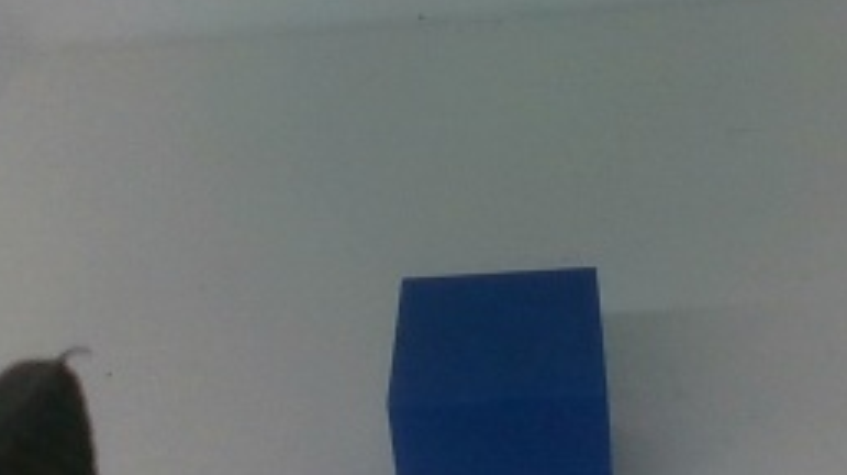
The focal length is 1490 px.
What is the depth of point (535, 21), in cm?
62.8
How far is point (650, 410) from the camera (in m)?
0.405
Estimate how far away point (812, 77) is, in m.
0.566
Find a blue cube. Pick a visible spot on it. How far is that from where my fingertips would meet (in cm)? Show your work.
Where the fingertips would meet: pixel (546, 462), depth ≈ 11.9 cm
Blue cube: pixel (502, 364), depth ≈ 34.7 cm
Forward = object depth - fingertip depth = 34.7 - 11.9 = 22.8 cm
Right of the fingertips ≈ -0.3 cm
Down from the fingertips ≈ 3.7 cm
Straight-line distance = sqrt(forward^2 + right^2 + down^2) = sqrt(22.8^2 + (-0.3)^2 + 3.7^2) = 23.1 cm
